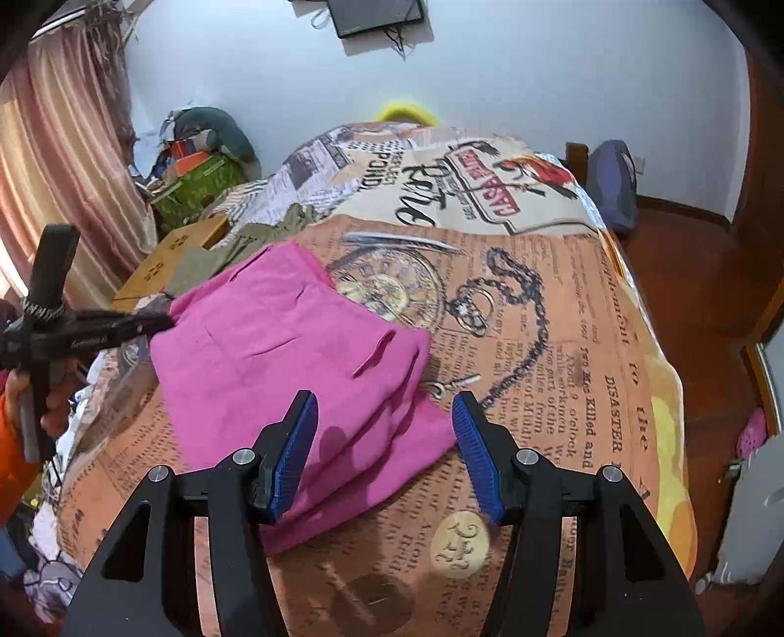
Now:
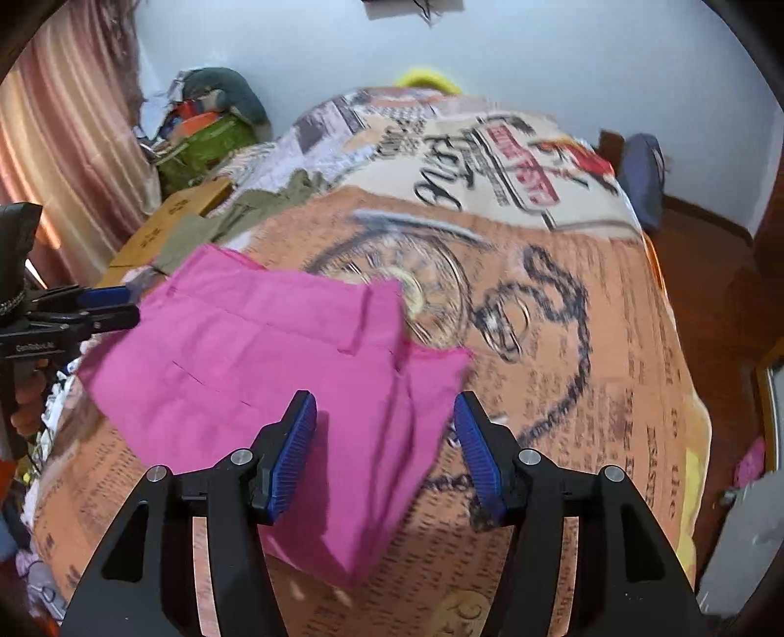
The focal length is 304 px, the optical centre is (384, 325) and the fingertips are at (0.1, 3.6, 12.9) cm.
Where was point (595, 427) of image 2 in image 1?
[554, 377]
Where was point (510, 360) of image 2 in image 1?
[480, 336]
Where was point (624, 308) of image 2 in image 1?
[576, 287]
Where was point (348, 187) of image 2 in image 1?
[339, 215]
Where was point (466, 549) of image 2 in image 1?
[457, 476]
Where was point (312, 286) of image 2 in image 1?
[315, 296]
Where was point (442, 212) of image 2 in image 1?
[418, 229]
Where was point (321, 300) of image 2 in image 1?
[324, 307]
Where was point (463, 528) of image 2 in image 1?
[452, 458]
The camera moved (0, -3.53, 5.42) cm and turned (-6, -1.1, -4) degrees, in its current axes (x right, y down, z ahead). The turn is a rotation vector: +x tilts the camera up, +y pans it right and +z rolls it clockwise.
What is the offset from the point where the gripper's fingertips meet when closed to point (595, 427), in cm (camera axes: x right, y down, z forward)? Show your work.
In image 1: (554, 377)
Lens distortion: too large to triangulate
Depth by eye: about 14.3 cm
Right of the camera: about 12.8 cm
Down from the camera: about 6.2 cm
Offset = (right, down, depth) - fingertips = (12.8, 6.2, 14.3) - (0.1, 3.6, 12.9) = (12.7, 2.6, 1.4) cm
Would the fingertips close on that exact spot? no
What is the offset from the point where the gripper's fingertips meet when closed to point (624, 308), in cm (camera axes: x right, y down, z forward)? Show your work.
In image 1: (576, 287)
Lens distortion: large, but it has little effect on this depth
With the camera's turn undone = (576, 287) rotated by (6, 1.1, 4) degrees = (591, 268)
Parallax in y = 268 - 308 = -40 px
Pixels from centre = 268 - 325 = -57 px
Depth = (focal length * move down - pixels from centre * move ahead) / parallax = (304 * (-3.53) - (-57) * 5.42) / (-40) = (-1073.12 - (-308.94)) / (-40) = -764.18 / (-40) = 19.1 cm
Right of the camera: about 19.9 cm
Down from the camera: about -1.4 cm
Offset = (right, down, depth) - fingertips = (19.9, -1.4, 19.1) - (0.1, 3.6, 12.9) = (19.8, -5.0, 6.2) cm
Would the fingertips close on that exact spot? no
